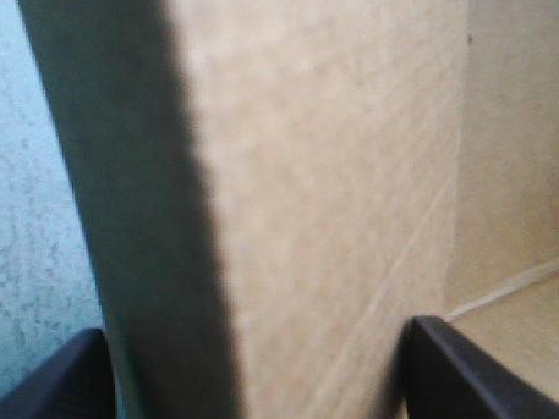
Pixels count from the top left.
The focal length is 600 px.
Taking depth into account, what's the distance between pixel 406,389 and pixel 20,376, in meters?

0.255 meters

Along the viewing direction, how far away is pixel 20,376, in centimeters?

31.3 centimeters

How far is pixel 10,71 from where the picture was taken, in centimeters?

39.1 centimeters

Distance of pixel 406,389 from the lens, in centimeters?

12.1 centimeters

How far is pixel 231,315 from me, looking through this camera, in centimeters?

6.7 centimeters

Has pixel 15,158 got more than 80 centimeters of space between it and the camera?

no

